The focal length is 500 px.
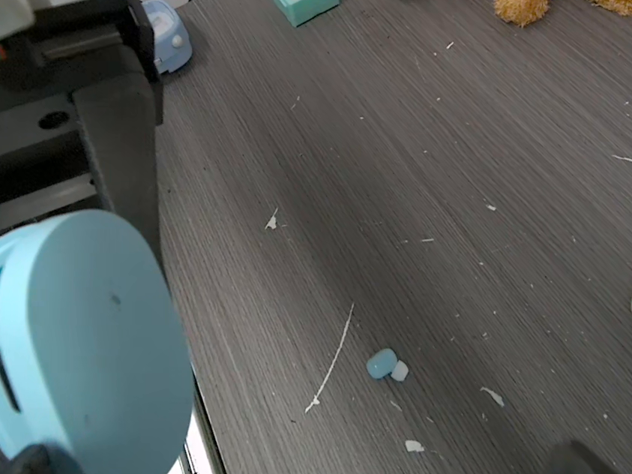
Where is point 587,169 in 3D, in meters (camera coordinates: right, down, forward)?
(0.219, -0.052, 0.407)

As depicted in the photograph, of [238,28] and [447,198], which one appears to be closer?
[447,198]

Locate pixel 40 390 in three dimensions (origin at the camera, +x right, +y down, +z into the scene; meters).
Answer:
(-0.047, 0.024, 0.088)

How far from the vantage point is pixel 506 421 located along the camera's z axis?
33.6cm

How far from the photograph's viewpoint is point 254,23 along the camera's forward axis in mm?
548

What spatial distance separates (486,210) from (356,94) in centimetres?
16.6

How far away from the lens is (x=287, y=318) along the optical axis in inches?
15.36

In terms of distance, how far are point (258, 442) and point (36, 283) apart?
291 millimetres

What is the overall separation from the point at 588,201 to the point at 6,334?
0.41 meters

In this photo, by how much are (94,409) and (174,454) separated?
0.97 inches

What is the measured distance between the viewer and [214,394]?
373 millimetres

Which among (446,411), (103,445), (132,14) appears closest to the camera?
(103,445)

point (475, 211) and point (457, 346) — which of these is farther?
point (475, 211)

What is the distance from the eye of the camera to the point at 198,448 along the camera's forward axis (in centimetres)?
35.9

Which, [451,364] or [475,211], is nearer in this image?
[451,364]

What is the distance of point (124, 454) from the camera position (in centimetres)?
10.1

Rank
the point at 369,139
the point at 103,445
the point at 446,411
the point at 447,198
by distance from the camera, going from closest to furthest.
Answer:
the point at 103,445, the point at 446,411, the point at 447,198, the point at 369,139

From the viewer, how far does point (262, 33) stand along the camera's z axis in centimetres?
53.9

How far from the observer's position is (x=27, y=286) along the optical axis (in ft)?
0.29

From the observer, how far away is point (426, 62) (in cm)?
48.4

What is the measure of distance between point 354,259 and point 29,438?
1.051ft

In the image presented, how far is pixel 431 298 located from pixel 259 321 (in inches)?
5.13

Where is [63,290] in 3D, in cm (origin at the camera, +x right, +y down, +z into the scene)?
(-4.7, 0.9, 9.5)
